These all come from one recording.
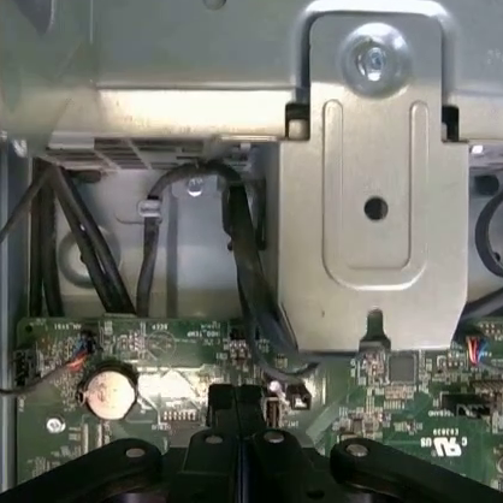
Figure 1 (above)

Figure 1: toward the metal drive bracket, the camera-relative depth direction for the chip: closer
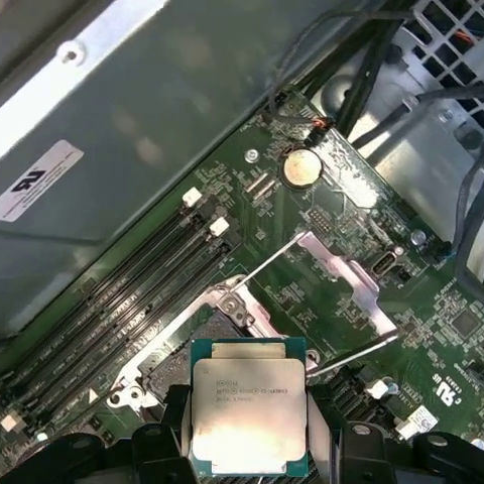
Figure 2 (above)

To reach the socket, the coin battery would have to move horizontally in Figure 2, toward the left.
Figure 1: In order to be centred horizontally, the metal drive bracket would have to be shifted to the left.
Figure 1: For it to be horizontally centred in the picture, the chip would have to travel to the left.
